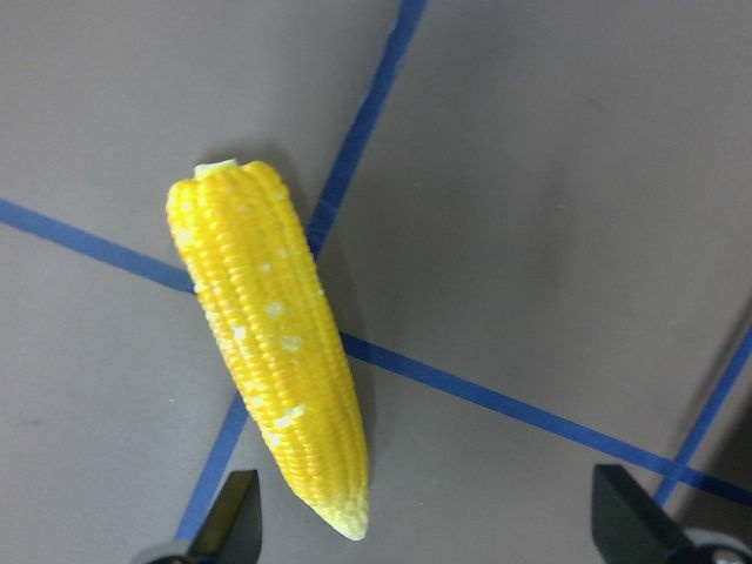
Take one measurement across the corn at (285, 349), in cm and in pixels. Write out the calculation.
True span ≈ 4.6 cm
Edge pixels: (230, 371), (336, 330)
Apparent span = √((336 - 230)² + (371 - 330)²) = 114 px
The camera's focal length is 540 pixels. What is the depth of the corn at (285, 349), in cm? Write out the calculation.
Depth = focal length × true span / apparent span = 540 × 4.6 / 114 = 21.8 cm
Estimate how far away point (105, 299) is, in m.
0.248
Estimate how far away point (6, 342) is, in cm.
24.7
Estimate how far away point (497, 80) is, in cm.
24.6
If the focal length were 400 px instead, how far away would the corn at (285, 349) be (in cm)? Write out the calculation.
Depth = focal length × true span / apparent span = 400 × 4.6 / 114 = 16.1 cm
